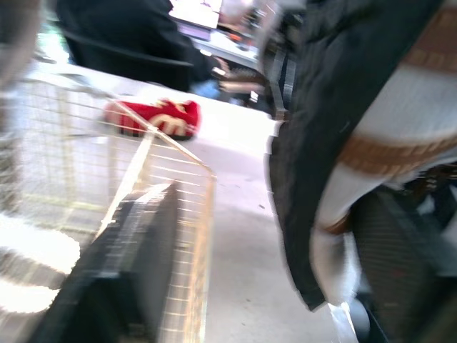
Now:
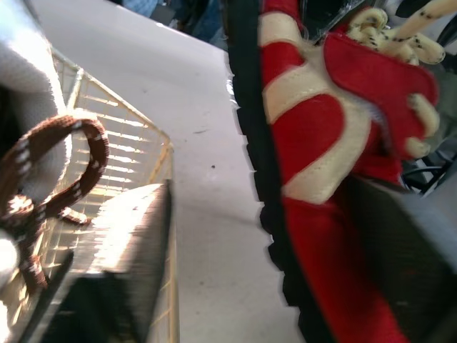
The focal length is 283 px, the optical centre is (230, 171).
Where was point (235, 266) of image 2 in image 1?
[279, 286]
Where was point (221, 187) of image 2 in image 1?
[268, 221]
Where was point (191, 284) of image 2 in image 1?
[238, 296]
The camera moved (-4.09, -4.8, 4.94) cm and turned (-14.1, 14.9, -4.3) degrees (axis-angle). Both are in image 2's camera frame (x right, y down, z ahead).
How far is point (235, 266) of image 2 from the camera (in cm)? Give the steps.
Same point in image 1: (279, 286)
Lens distortion: small
Corrected for the turn = (279, 286) rotated by (14.1, -14.9, 4.3) degrees = (198, 210)
Parallax in y = 210 − 266 = -56 px
Pixels from centre = 210 − 171 = 39 px
Depth = (focal length × move down − pixels from centre × move ahead) / parallax = (283 × (-4.8) − 39 × 4.94) / (-56) = (-1358.4 − 192.66) / (-56) = -1551.06 / (-56) = 27.7 cm
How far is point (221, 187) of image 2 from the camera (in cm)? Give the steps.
Same point in image 1: (268, 221)
Lens distortion: small
Corrected for the turn = (268, 221) rotated by (14.1, -14.9, 4.3) degrees = (192, 150)
Parallax in y = 150 − 187 = -37 px
Pixels from centre = 150 − 171 = -21 px
Depth = (focal length × move down − pixels from centre × move ahead) / parallax = (283 × (-4.8) − (-21) × 4.94) / (-37) = (-1358.4 − (-103.74)) / (-37) = -1254.66 / (-37) = 33.9 cm
